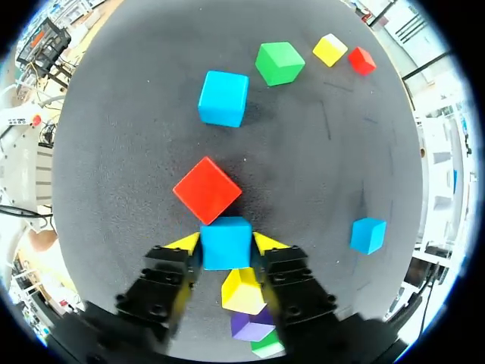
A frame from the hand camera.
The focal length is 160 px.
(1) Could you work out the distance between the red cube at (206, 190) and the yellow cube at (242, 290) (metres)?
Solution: 0.070 m.
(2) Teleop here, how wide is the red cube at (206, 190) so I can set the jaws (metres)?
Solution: 0.030 m.
